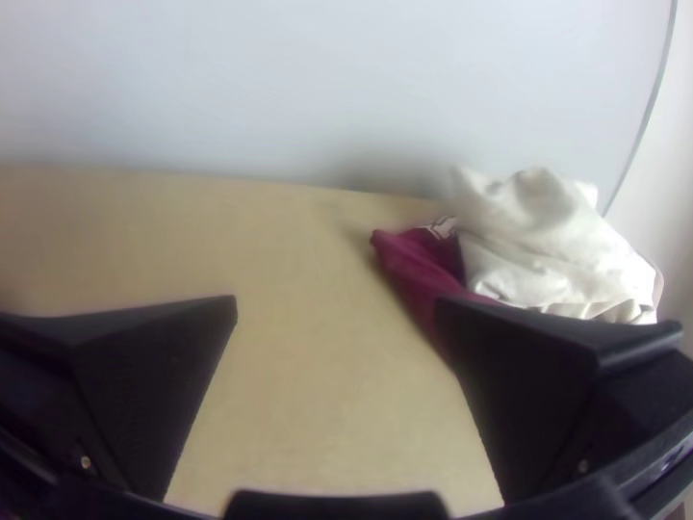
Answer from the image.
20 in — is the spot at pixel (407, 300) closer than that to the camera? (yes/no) Yes.
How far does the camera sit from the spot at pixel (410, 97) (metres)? Looks like 0.455 m.
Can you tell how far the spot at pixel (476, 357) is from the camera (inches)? The depth is 3.3 in.
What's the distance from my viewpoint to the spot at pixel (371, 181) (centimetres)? Approximately 55.8 cm.
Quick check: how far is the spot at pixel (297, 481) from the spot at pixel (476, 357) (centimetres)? They're about 16.4 cm apart.
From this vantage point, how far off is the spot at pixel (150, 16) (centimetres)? 34.1 cm or so.
